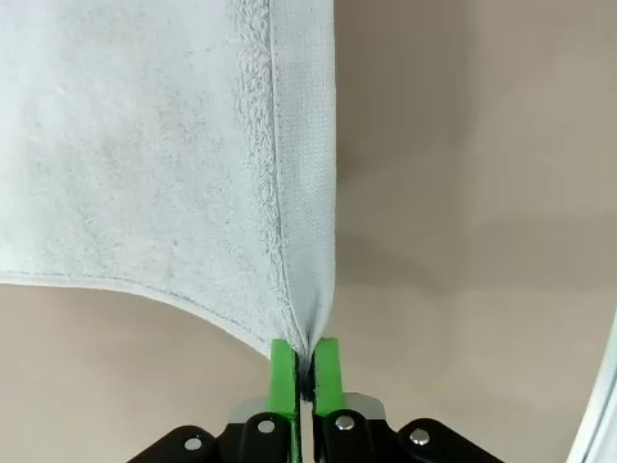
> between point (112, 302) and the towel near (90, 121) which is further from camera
Point (112, 302)
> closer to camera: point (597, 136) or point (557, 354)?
Point (597, 136)
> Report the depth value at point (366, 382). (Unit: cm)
23.0 cm
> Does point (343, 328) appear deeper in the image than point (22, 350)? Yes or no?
No
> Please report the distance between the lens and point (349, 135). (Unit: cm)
19.0 cm
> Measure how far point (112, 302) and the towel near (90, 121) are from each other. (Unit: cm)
9.7 cm
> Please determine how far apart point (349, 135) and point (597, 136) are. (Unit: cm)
11.0 cm
